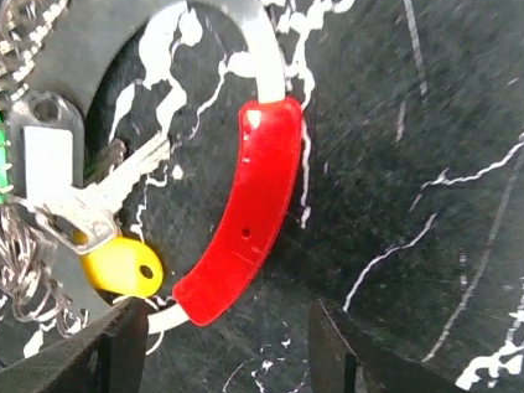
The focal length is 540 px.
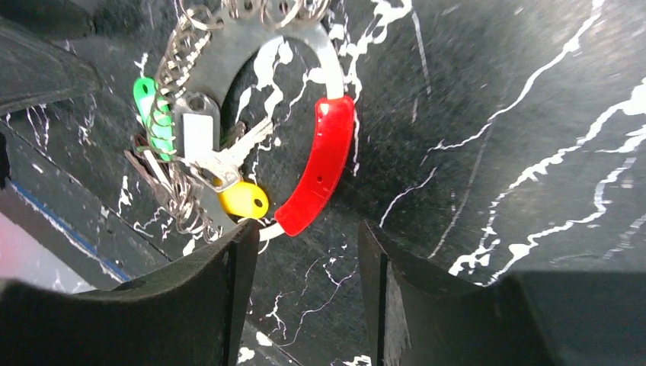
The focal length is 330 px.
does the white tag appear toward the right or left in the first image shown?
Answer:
left
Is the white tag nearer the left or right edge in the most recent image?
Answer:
left
